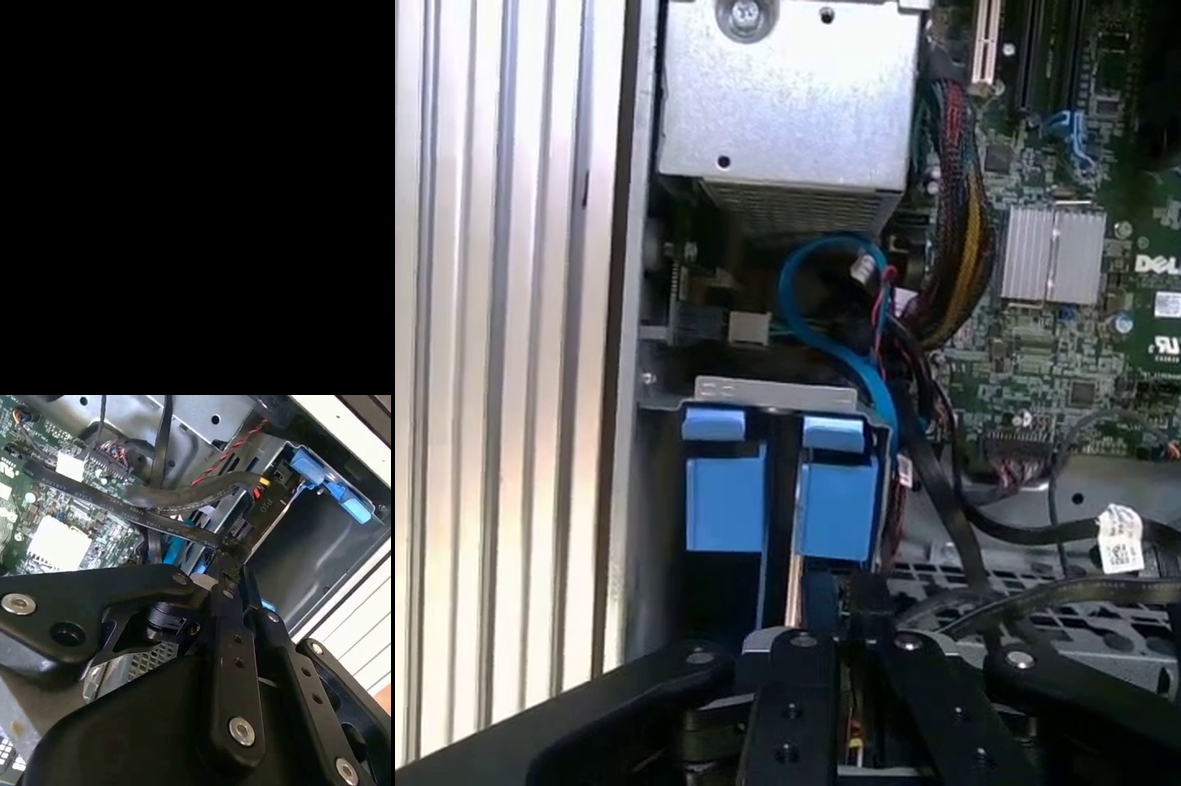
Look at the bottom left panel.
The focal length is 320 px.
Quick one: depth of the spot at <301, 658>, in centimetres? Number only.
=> 10
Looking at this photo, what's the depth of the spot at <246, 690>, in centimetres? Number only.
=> 7
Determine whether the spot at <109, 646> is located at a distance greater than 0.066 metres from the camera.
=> Yes
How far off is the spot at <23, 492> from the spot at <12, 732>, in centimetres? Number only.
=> 27
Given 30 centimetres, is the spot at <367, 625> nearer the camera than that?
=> No
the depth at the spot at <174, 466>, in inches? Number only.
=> 11
